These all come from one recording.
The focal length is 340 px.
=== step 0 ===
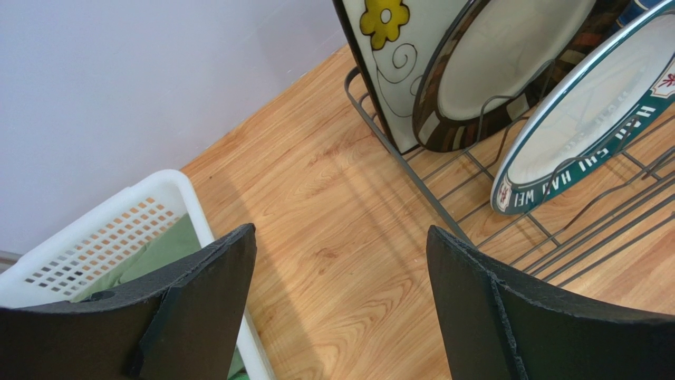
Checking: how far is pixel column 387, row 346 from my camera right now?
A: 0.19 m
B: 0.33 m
B
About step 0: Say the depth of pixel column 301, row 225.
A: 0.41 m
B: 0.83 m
A
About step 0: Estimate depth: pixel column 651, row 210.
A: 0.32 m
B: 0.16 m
A
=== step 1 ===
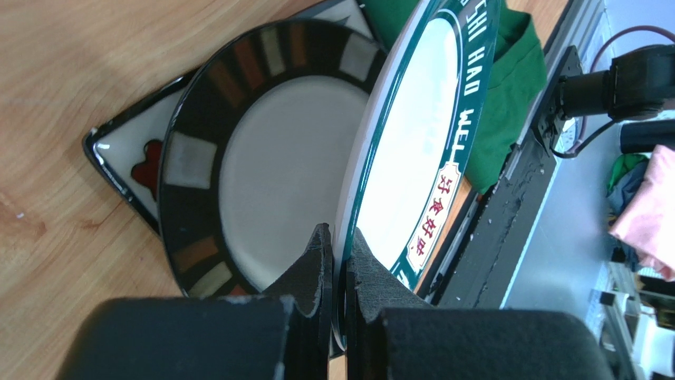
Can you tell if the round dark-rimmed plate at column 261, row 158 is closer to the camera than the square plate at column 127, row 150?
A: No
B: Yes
A
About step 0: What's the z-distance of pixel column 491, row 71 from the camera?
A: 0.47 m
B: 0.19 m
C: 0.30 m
C
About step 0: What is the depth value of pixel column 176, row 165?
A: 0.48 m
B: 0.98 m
A
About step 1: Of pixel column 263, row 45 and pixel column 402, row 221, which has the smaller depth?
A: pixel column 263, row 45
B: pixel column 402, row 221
A
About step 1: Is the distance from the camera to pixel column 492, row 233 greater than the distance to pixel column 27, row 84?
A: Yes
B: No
A
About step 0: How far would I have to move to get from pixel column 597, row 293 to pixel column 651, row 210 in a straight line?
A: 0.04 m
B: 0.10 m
B
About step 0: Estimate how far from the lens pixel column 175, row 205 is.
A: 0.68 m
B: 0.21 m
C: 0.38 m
C
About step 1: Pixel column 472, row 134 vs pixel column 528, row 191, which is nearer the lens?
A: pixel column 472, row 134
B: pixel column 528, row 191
A
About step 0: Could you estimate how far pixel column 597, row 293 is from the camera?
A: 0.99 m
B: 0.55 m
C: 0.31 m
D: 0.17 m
C
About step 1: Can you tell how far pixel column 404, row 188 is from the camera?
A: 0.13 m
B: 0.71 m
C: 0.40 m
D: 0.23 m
D
